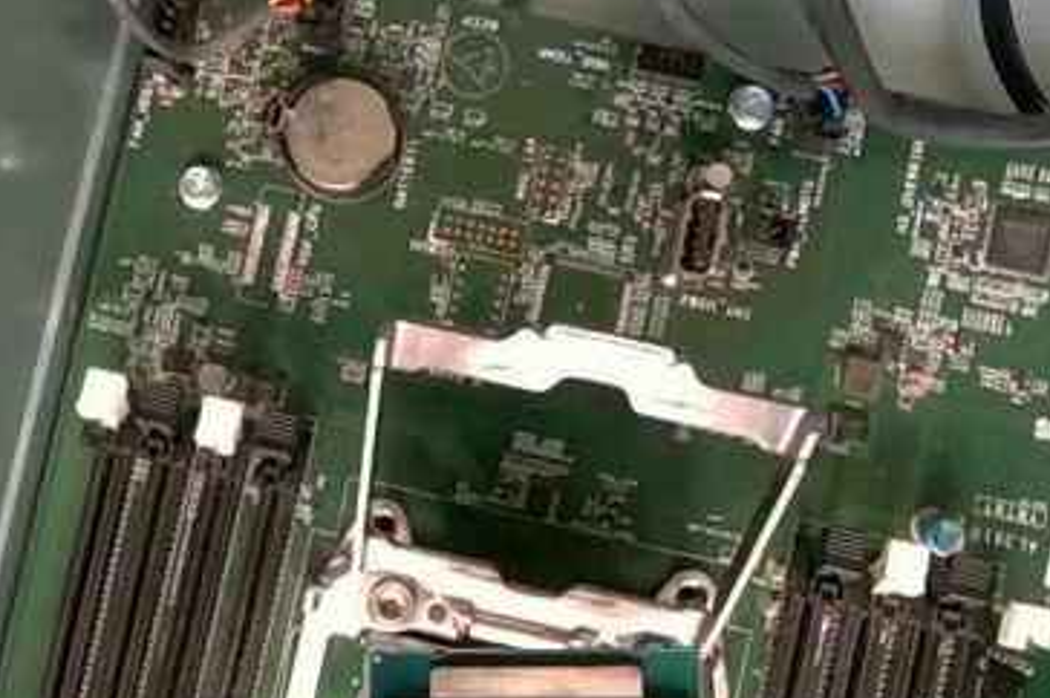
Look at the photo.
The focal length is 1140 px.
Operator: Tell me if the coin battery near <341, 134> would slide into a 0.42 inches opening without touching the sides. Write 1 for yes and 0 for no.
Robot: 0
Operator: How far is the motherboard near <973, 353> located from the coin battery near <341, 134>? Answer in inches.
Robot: 4.7 inches
